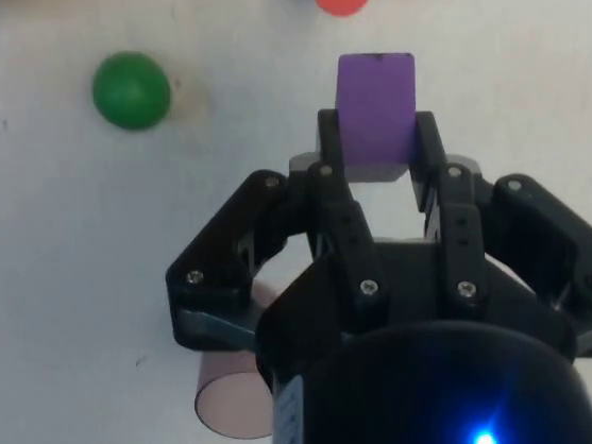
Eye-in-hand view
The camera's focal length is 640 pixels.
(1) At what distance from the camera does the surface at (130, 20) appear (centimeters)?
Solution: Around 37.7 cm.
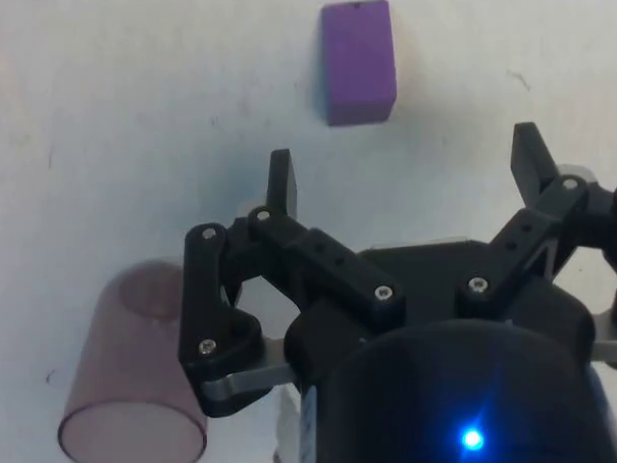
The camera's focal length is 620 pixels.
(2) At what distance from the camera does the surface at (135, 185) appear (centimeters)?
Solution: Around 32.0 cm.
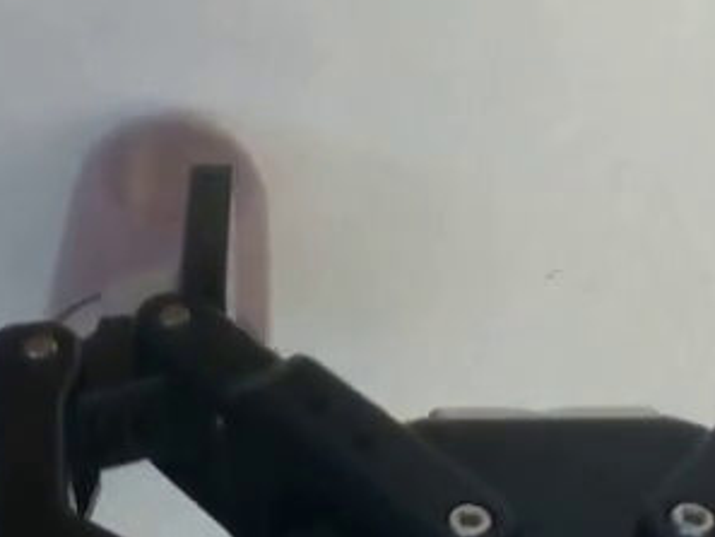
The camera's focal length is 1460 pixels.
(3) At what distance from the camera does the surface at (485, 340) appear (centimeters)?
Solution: Around 55.3 cm.
